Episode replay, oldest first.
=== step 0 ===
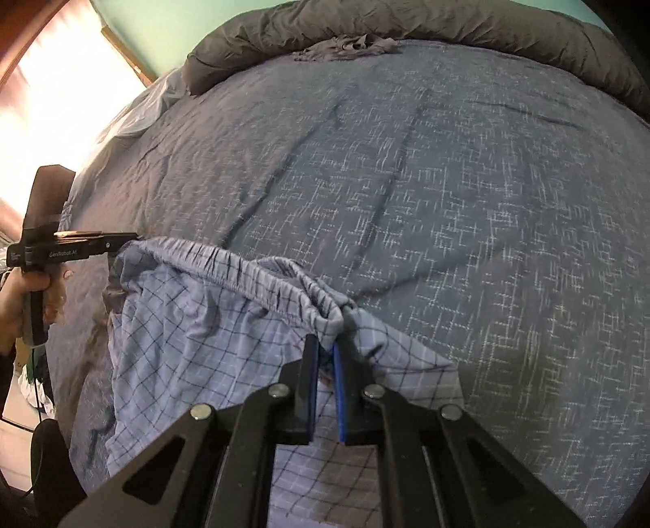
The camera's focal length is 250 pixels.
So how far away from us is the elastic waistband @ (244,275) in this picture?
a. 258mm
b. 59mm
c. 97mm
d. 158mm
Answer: d
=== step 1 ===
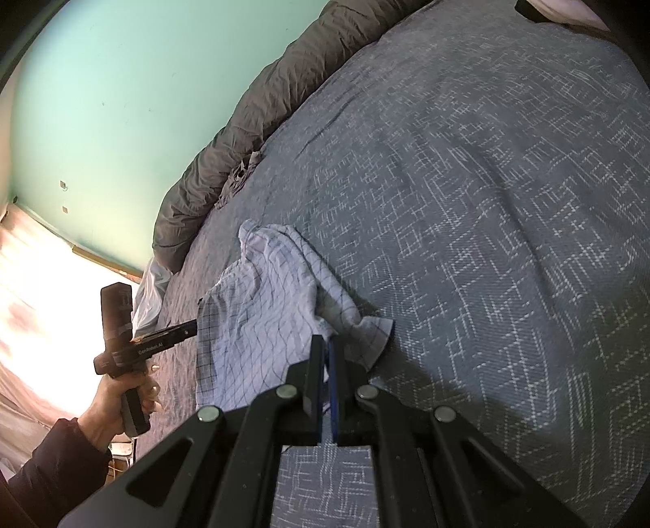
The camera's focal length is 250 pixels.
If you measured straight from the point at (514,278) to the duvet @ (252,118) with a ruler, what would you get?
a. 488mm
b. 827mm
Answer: b
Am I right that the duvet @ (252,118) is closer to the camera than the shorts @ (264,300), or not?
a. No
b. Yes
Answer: a
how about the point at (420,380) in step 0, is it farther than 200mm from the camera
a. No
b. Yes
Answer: a
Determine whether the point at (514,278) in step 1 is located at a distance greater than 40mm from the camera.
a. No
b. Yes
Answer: b
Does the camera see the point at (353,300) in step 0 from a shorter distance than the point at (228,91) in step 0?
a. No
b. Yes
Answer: b
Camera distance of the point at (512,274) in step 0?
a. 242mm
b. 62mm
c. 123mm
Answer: c
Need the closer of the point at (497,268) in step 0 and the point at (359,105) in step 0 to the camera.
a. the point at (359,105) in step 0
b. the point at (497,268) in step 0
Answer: b
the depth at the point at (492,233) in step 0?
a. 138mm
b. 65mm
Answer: a
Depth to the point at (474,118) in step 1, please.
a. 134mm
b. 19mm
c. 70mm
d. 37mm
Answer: a
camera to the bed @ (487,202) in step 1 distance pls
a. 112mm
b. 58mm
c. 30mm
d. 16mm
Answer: a
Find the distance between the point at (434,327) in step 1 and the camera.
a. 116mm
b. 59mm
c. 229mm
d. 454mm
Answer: a
